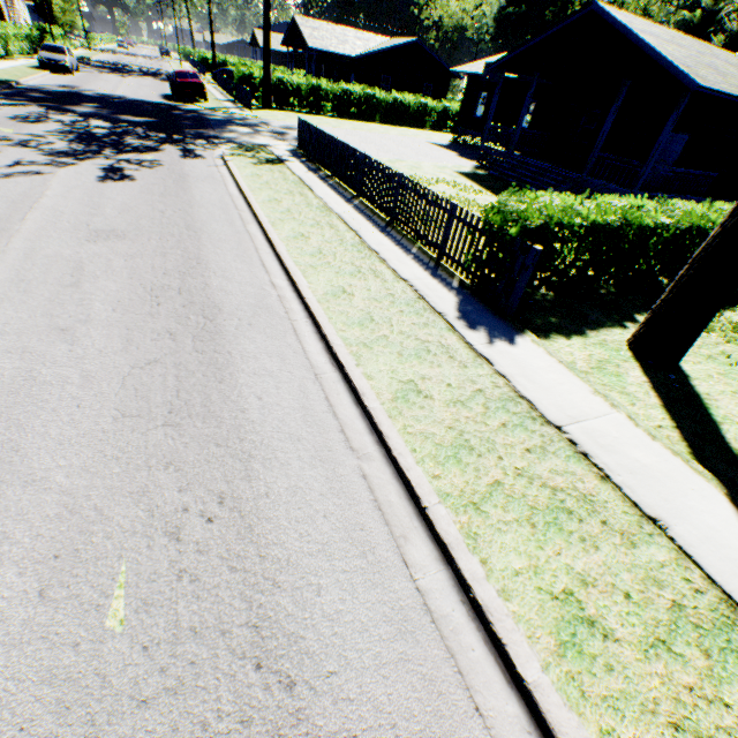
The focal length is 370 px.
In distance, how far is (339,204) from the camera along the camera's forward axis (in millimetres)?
10711

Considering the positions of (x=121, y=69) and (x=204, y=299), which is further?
(x=121, y=69)

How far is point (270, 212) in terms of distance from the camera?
921cm

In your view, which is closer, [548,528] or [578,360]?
[548,528]

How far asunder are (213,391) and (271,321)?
5.56 ft

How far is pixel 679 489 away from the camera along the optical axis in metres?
4.00

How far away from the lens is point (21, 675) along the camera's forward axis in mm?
2199

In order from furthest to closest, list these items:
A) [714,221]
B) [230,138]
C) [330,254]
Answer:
[230,138] > [714,221] > [330,254]

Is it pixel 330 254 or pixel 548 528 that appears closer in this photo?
pixel 548 528

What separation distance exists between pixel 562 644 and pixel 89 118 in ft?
74.1

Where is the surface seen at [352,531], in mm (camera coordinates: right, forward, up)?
(-145, 3211, -1410)

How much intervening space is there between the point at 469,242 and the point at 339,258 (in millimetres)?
2671

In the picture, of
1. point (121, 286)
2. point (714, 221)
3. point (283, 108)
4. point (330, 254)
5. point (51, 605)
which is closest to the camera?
point (51, 605)

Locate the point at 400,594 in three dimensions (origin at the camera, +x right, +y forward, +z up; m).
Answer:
(0.25, 2.87, -1.75)

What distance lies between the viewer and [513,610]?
2.79 m

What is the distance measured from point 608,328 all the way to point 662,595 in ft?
17.5

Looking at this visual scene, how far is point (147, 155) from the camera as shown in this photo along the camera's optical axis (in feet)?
40.4

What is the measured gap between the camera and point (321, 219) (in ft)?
30.8

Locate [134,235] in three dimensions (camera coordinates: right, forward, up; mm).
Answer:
(-4596, 7227, 2608)

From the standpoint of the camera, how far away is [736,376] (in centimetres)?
637

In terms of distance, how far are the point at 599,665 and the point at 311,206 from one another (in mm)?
10449

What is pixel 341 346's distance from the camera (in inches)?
203

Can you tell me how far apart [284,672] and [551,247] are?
24.2ft
